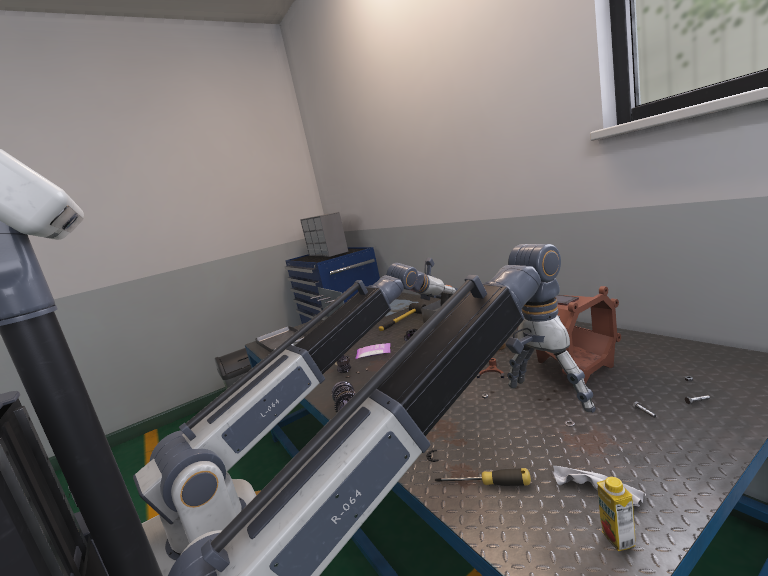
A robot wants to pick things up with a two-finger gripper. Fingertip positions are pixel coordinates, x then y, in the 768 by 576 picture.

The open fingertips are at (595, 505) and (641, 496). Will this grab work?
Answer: Yes

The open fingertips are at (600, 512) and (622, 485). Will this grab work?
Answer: Yes

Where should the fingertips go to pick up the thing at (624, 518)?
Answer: [[588, 496], [644, 500]]

